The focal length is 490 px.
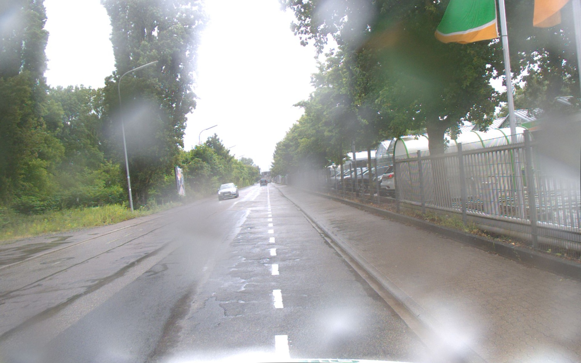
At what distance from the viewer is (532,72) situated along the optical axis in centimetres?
1438

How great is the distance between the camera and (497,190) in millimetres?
8697

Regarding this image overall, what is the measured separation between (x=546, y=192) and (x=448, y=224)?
11.2 ft

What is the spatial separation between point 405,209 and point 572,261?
7690 millimetres

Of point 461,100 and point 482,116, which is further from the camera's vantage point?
point 482,116

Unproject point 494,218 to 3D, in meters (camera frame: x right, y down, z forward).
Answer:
(3.50, 0.67, 8.57)

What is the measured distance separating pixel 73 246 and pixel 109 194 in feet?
174

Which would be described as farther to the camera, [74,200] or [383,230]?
[74,200]

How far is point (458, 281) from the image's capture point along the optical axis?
6463mm

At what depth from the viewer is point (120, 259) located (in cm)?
1091

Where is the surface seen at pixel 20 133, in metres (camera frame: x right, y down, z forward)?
(-25.61, -4.02, 45.48)

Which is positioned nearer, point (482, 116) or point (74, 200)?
point (482, 116)

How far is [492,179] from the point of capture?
8928 mm

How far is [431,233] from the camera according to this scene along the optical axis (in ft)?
34.8

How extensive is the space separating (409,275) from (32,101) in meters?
50.3

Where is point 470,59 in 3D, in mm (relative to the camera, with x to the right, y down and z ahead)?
(4000, -2585, 11159)

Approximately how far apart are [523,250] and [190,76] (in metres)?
43.6

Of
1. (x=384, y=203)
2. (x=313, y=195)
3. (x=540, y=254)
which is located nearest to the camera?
(x=540, y=254)

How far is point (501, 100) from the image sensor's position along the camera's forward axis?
11.5m

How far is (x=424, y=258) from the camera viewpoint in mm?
8197

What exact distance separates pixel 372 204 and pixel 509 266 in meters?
11.4

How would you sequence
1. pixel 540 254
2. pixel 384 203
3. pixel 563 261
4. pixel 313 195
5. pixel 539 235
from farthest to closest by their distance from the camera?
pixel 313 195 > pixel 384 203 > pixel 539 235 > pixel 540 254 > pixel 563 261

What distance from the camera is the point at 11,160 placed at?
152ft
